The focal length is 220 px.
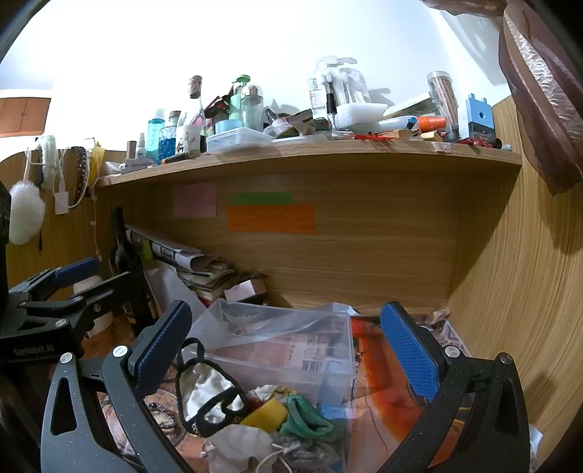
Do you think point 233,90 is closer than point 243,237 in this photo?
Yes

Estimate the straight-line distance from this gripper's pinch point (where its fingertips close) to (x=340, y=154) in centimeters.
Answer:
17.8

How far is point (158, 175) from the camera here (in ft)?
1.01

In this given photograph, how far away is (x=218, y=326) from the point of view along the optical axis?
405 mm

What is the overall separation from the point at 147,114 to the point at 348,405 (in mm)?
915

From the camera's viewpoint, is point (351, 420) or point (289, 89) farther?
point (289, 89)

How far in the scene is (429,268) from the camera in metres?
0.41

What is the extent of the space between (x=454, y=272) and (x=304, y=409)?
404 mm

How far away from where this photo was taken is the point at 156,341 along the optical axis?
0.07 metres

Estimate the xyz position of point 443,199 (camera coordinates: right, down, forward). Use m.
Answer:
(0.320, -0.083, 0.370)

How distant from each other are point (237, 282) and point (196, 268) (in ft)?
0.31

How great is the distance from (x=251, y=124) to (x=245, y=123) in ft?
0.03

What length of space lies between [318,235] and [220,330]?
0.28m

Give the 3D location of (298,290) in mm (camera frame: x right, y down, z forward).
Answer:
(28, 114, 507)

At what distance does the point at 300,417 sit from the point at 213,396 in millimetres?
136

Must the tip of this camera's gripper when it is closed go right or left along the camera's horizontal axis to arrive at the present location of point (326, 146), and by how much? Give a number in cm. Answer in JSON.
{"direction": "right", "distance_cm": 4.2}

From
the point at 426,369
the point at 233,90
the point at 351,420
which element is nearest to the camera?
the point at 426,369

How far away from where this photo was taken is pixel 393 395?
0.816 ft

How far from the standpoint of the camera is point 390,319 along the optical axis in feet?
0.32

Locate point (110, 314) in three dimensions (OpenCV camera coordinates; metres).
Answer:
(-0.390, 0.163, 0.367)

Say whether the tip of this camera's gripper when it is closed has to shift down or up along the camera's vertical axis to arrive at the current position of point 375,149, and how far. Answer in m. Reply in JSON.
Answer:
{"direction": "up", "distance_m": 0.132}

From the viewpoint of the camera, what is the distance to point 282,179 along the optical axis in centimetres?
46.4

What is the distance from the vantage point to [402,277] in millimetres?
431

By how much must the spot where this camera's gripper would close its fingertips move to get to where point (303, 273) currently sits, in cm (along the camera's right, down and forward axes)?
(3.7, 3.5, 36.5)

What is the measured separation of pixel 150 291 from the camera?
397 millimetres

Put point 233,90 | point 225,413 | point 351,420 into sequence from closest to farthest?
point 225,413, point 351,420, point 233,90

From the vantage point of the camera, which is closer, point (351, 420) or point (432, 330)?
point (351, 420)
